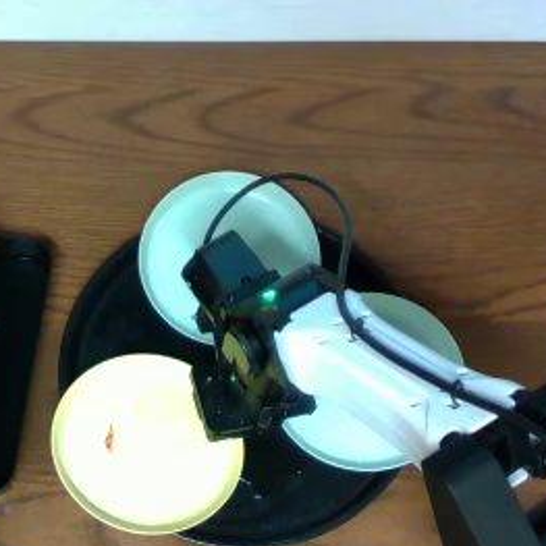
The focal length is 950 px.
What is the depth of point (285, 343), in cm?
63.5
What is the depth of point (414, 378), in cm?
54.7
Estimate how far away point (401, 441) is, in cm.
56.1
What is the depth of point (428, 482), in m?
0.495
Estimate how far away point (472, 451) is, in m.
0.482
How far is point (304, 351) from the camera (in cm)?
62.3
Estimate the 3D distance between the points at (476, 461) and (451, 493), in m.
0.020
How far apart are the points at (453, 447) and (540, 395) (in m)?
0.055
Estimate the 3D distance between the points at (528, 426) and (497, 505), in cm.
5.9
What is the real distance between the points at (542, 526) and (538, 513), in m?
0.011
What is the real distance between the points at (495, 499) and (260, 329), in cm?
22.4
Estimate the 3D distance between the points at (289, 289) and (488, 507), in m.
0.241
